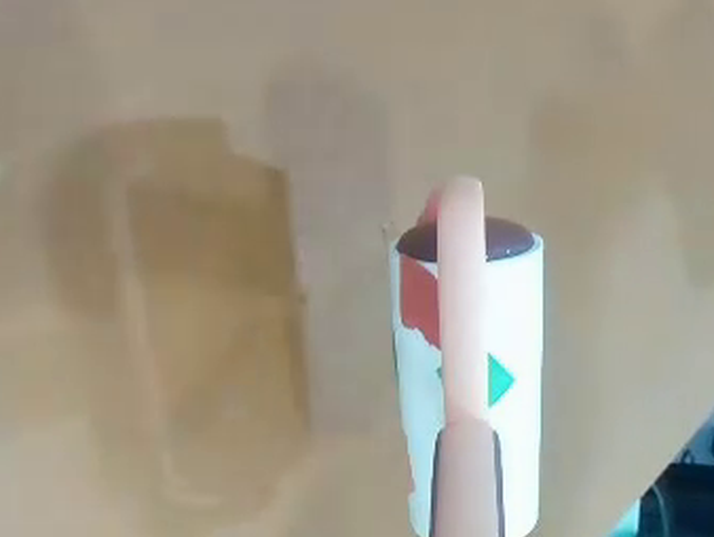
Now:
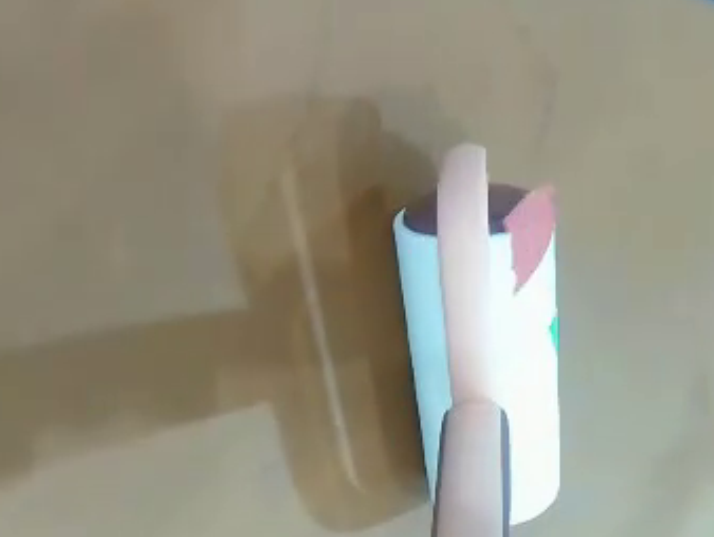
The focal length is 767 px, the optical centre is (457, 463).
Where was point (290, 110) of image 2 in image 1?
out of view
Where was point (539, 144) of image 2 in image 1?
out of view
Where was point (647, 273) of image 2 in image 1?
out of view
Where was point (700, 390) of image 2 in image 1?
[598, 32]
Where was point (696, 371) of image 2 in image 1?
[584, 2]
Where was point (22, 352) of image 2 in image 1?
out of view
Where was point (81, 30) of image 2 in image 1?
out of view
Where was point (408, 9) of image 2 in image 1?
out of view
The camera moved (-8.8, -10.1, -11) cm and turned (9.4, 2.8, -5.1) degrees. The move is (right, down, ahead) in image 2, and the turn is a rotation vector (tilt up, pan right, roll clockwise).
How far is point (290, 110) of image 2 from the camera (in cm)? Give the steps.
Match in image 1: out of view, so can't triangulate
Depth ≈ 17.6 cm
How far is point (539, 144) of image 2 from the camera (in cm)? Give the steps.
Match in image 1: out of view, so can't triangulate
Depth ≈ 26.0 cm
